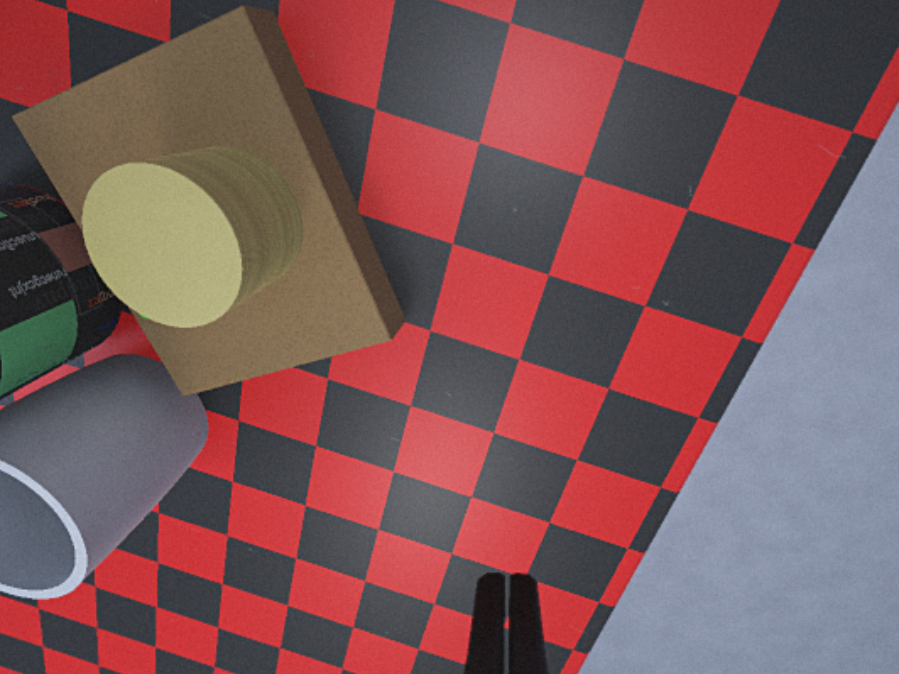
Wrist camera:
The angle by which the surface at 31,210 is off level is 90°.
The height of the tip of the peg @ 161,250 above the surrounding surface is 3.6 cm.
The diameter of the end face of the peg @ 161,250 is 4.4 cm.
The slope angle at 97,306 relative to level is 90°.
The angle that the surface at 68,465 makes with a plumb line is 0°.
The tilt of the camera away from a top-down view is 28°.
